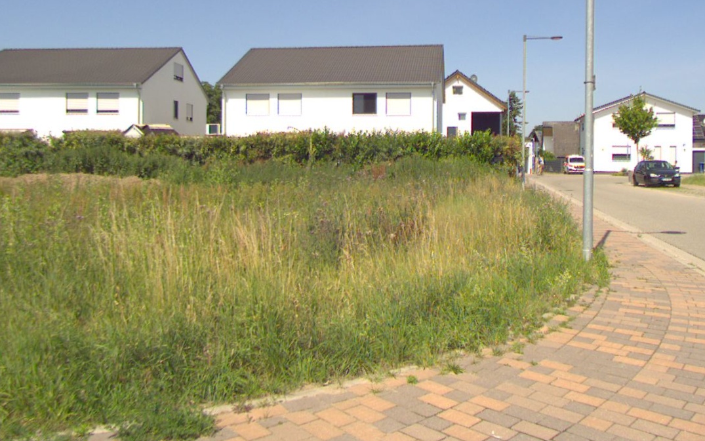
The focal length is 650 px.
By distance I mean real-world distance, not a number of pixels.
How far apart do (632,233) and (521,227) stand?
5.23 meters

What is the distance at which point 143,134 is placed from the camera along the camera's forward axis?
104ft

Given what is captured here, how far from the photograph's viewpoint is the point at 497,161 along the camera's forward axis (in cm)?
2711

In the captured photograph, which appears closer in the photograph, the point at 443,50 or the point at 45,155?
the point at 45,155

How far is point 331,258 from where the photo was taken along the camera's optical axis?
826cm

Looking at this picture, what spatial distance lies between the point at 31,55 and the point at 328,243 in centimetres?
4846

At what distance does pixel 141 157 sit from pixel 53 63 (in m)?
22.8

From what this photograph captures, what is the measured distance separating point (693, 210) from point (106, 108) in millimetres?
36780

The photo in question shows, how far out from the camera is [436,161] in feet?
75.7

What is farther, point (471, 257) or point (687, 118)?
point (687, 118)

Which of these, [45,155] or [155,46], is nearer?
[45,155]

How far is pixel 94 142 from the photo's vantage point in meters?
30.0

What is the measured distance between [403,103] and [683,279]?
108 ft

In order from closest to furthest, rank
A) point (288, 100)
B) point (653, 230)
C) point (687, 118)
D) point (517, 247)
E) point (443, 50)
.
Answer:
point (517, 247), point (653, 230), point (288, 100), point (443, 50), point (687, 118)

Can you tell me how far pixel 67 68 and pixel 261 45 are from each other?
1355cm

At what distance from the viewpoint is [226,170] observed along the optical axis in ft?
84.8

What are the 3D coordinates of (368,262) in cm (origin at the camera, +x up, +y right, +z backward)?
(-48, 20, -798)

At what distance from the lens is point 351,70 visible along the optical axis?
4152cm

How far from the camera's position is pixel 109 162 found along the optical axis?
94.5 ft

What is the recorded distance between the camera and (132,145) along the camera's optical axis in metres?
29.9

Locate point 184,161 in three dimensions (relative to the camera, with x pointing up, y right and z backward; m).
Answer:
(2.17, -6.38, -24.85)

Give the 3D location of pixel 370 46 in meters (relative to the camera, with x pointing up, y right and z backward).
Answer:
(12.01, 1.32, -45.89)

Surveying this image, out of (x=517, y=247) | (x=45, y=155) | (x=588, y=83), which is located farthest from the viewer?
(x=45, y=155)
